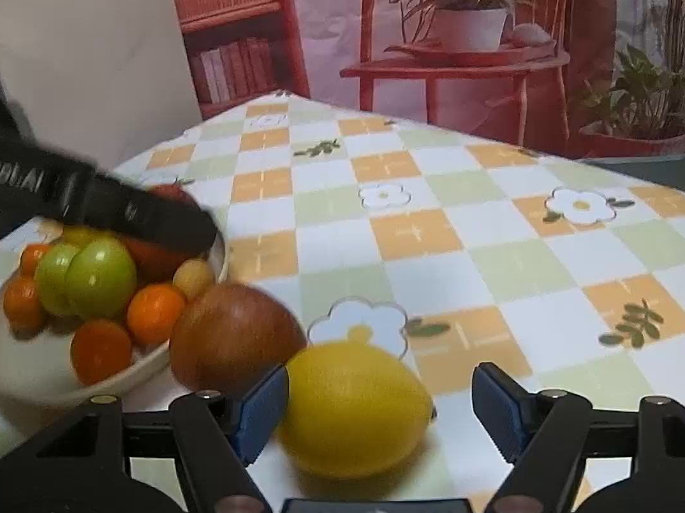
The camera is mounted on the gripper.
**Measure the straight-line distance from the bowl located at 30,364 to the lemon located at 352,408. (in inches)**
9.0

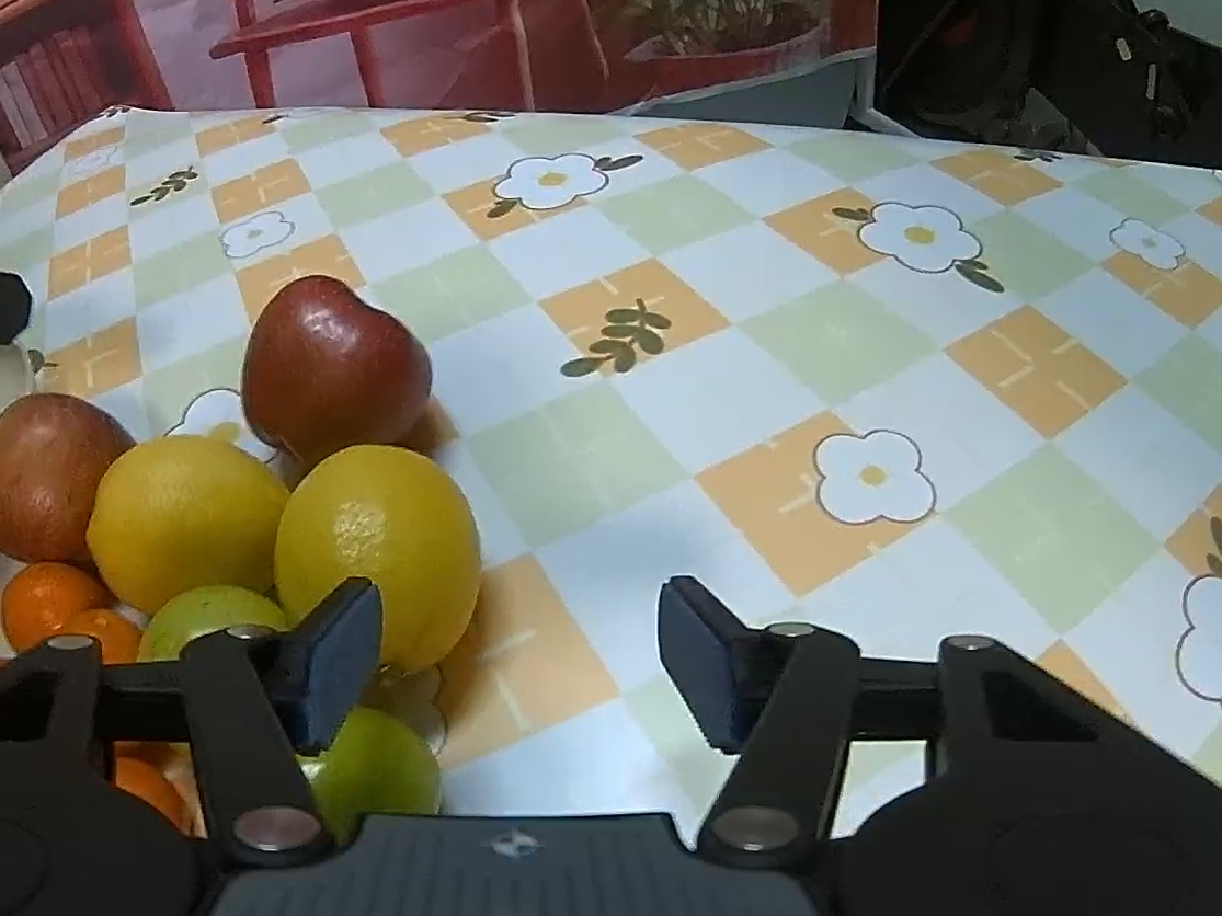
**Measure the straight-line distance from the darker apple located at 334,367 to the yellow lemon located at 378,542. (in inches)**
2.7

